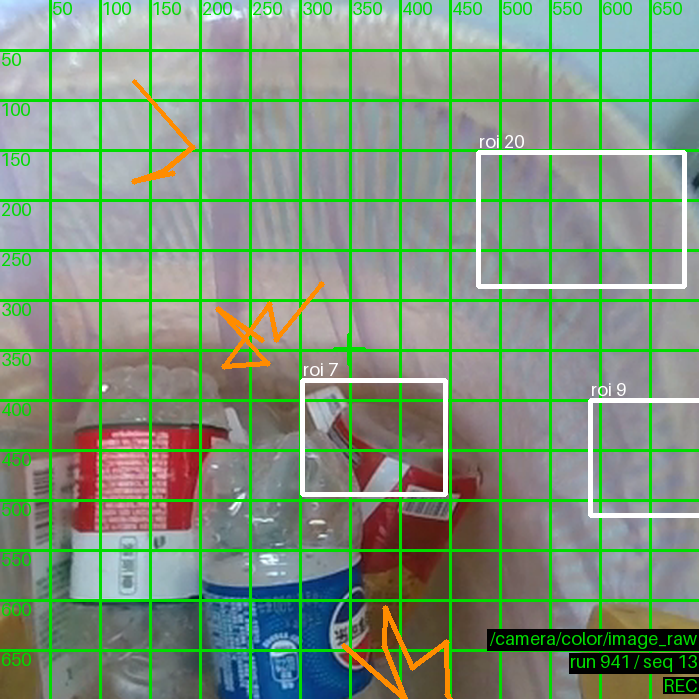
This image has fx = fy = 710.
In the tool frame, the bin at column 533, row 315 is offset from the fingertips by 6.5 cm right, 0.1 cm up and 11.9 cm forward.
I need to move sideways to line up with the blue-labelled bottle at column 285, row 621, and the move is 0.6 cm left.
